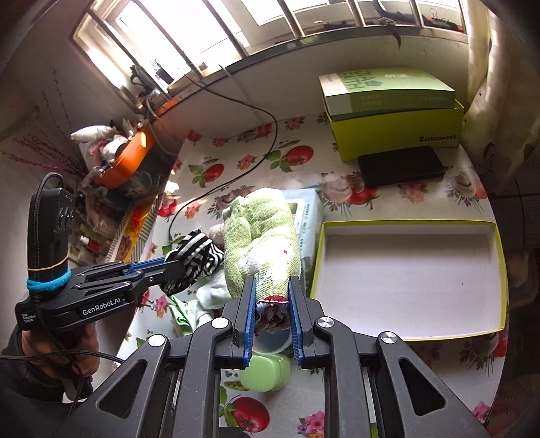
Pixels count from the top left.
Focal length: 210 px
The range from the camera to the rolled green towel is 0.143 m.
Between the open white-lined tray at pixel (405,269) and the rolled green towel at pixel (263,236), the distance is 0.217 m.
From the image, the width of the rolled green towel is estimated at 0.051 m.
Of the open white-lined tray and the green lidded container, the one farther from the camera is the open white-lined tray.
